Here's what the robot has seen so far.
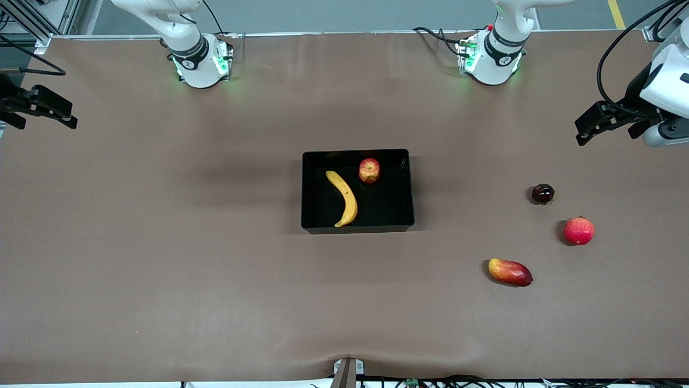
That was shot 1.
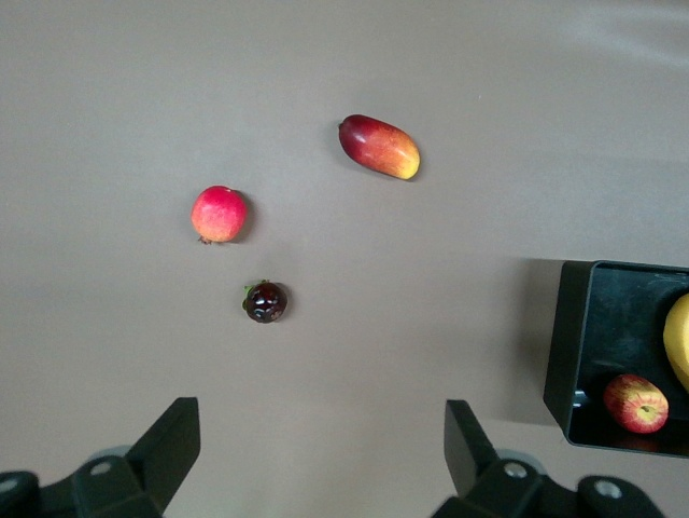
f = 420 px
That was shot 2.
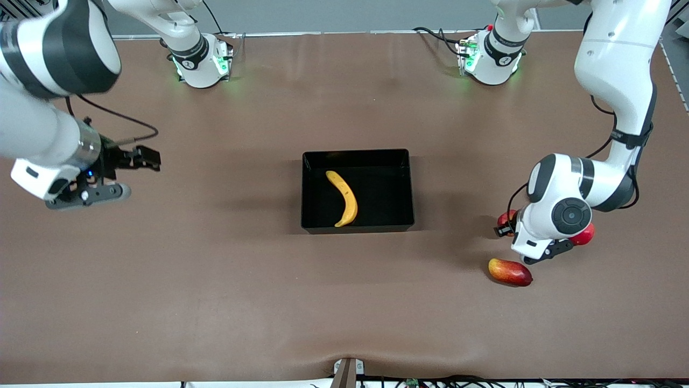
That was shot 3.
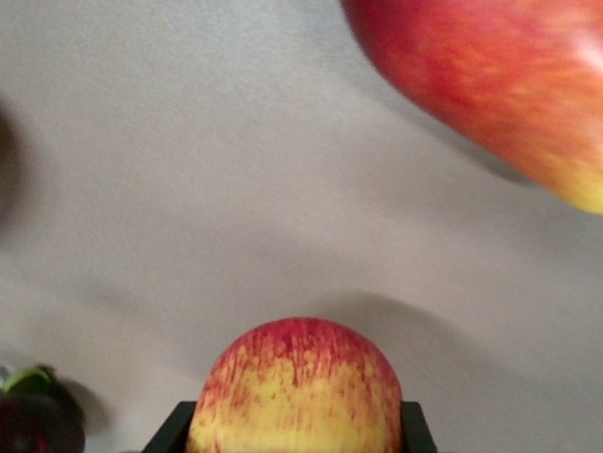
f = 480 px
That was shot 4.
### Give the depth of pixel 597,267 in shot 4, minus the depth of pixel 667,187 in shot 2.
-41.8 cm

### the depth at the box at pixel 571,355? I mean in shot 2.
54.9 cm

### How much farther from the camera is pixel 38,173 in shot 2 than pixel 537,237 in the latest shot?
47.5 cm

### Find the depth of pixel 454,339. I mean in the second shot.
63.5 cm

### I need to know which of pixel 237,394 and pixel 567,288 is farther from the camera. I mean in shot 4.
pixel 567,288

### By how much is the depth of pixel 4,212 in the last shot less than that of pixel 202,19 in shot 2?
37.0 cm

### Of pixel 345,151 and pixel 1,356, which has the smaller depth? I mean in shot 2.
pixel 345,151

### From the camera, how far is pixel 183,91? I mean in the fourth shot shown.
19.7 cm

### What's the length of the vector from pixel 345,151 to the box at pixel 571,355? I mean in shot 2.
41.0 cm

